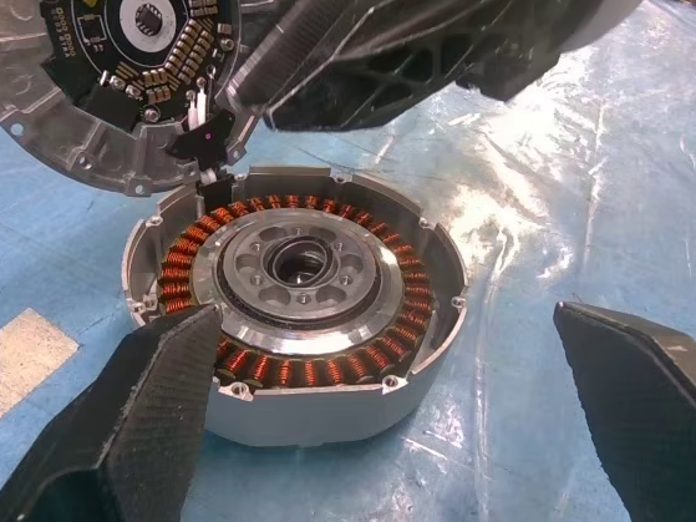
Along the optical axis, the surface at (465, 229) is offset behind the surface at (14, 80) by 9.9 cm.
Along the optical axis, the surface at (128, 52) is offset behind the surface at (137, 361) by 5.9 cm.
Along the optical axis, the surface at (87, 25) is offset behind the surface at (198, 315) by 3.1 cm.
